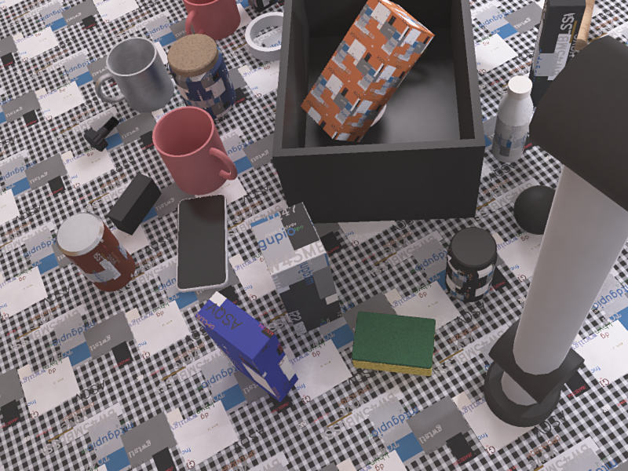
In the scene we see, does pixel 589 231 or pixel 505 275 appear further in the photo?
pixel 505 275

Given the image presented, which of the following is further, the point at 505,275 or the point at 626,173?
the point at 505,275

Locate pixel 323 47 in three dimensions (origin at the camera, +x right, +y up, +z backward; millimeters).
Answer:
(15, 321, -1142)

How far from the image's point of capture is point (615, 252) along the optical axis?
0.428 m

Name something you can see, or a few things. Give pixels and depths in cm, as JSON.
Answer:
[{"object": "box", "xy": [298, 268], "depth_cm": 74.3}, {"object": "phone", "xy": [202, 243], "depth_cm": 97.8}]

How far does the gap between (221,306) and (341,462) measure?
24.8cm

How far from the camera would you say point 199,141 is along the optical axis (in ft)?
3.469

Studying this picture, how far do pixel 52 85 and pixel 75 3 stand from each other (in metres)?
0.207

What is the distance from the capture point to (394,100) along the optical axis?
3.497ft

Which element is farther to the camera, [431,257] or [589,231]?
[431,257]

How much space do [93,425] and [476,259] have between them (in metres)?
0.536

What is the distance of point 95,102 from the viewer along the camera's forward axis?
1.155 m

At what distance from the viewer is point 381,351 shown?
0.834 m

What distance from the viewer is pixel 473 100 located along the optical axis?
83.6cm

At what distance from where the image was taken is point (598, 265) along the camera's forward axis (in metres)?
0.439

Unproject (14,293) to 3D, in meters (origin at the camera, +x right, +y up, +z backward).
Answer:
(-0.443, -0.085, -0.990)

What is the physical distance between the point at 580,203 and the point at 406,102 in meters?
0.706

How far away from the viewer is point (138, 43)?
43.26 inches
